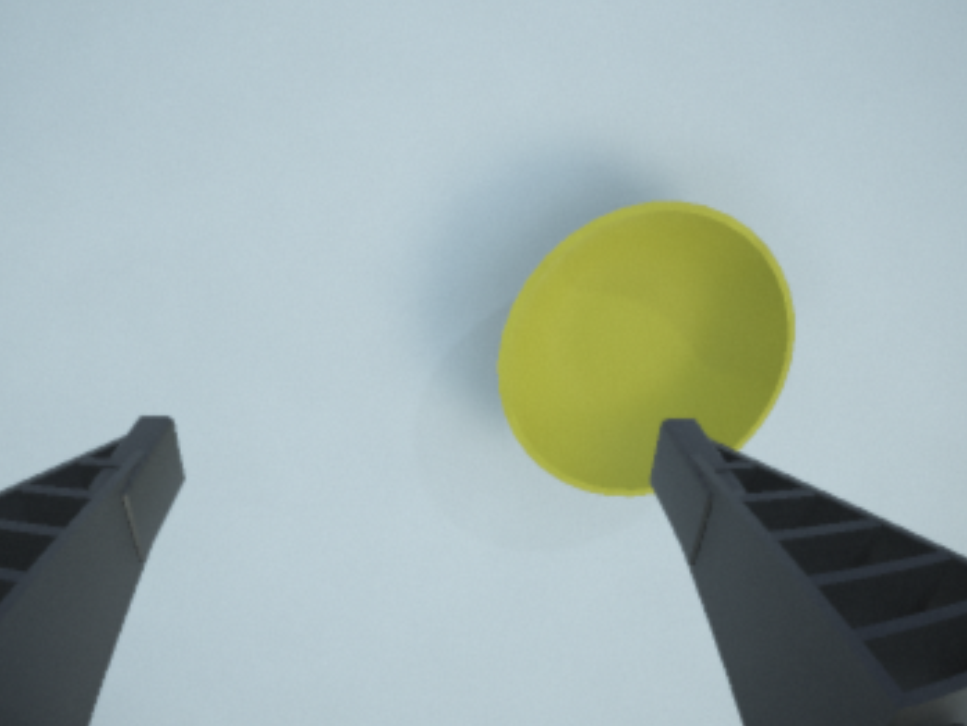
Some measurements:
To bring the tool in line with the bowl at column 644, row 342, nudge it right.
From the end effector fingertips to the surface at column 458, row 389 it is 13.9 centimeters.
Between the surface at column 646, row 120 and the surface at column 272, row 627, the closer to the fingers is the surface at column 646, row 120.
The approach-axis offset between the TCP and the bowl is 12.5 centimeters.
